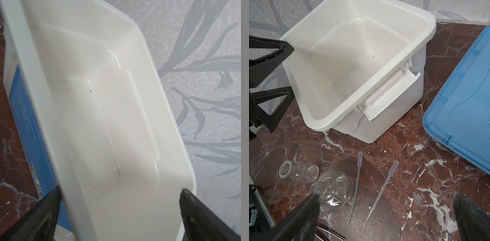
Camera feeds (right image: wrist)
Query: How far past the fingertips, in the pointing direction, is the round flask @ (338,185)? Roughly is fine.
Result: About 13 cm
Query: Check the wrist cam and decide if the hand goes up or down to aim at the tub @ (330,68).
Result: Up
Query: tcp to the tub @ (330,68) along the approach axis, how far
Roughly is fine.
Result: About 39 cm
